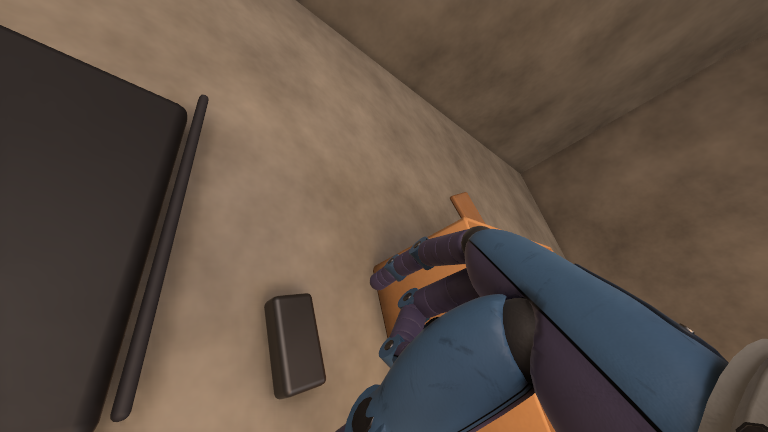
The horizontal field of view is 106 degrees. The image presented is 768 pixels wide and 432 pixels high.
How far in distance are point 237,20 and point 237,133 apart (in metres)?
0.342

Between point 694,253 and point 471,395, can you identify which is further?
point 694,253

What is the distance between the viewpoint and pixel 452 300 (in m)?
0.155

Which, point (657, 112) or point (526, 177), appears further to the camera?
point (526, 177)

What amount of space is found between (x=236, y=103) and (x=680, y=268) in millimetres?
2214

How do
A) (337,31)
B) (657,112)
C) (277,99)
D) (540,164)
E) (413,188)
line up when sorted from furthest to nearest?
(540,164) → (657,112) → (337,31) → (413,188) → (277,99)

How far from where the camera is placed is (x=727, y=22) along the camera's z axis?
139.5 centimetres

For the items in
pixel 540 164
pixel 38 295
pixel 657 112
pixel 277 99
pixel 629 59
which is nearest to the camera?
pixel 38 295

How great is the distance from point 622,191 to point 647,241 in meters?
0.329

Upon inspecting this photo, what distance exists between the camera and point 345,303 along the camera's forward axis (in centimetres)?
49.3

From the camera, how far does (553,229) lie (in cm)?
204.6

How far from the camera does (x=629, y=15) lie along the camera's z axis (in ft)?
4.061

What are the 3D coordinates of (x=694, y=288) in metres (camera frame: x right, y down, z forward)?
(1.639, 0.383, 1.534)

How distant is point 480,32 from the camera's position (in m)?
1.152

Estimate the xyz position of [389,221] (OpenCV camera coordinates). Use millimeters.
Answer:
(13, 13, 701)

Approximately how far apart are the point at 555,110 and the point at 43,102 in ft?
6.551

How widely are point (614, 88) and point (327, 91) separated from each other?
1.722 meters

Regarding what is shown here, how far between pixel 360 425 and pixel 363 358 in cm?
41.1

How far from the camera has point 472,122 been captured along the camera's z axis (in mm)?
1615

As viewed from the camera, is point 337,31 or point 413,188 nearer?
point 413,188

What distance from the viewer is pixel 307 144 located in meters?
0.621

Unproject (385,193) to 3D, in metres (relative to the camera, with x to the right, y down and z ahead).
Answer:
(0.004, -0.058, 0.748)

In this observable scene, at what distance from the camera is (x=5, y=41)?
0.301m
